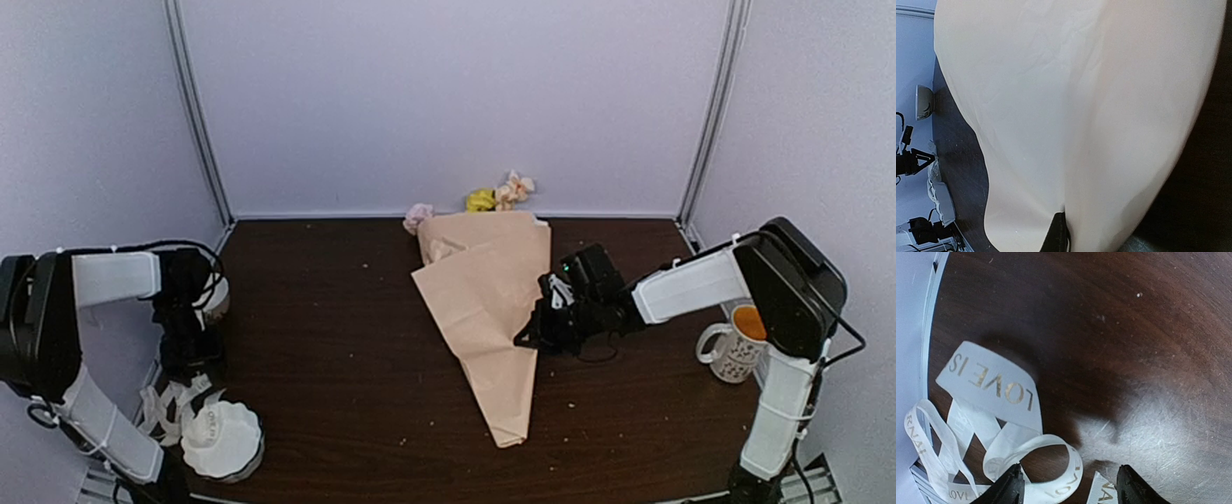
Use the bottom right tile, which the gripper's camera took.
Q1. Need the vertical delta between the gripper's pointing axis and the soft whitish sheen located at (1169,415) in gripper coordinates. I need it in millimeters. Return JSON. Positive means down.
A1. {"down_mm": -30}

Q2. The soft whitish sheen located at (1169,415): how far in front of the fingers, along the direction the hand points? I need it in millimeters. Return JSON.
A2. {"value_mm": 16}

Q3. I'm aiming for the soft whitish sheen located at (1169,415): left or right from here? Return JSON.
A3. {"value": "right"}

